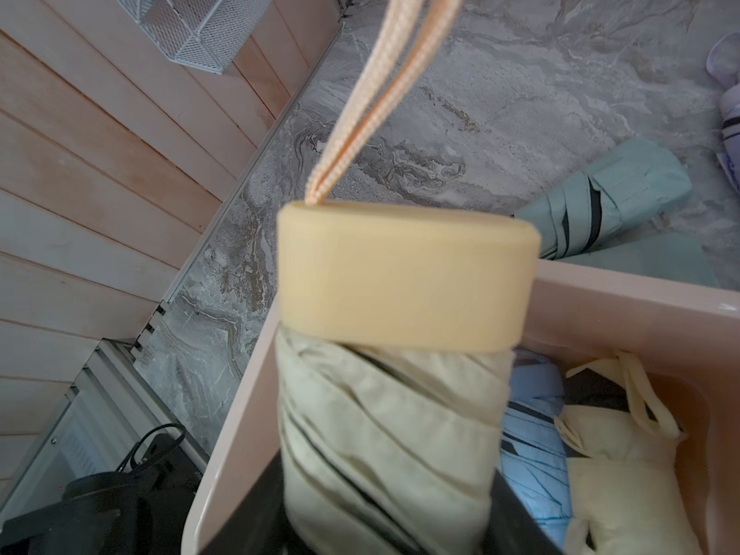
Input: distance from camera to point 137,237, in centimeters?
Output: approx. 48.4cm
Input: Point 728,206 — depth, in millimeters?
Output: approx. 260mm
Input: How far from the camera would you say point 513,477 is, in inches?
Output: approx. 8.5in
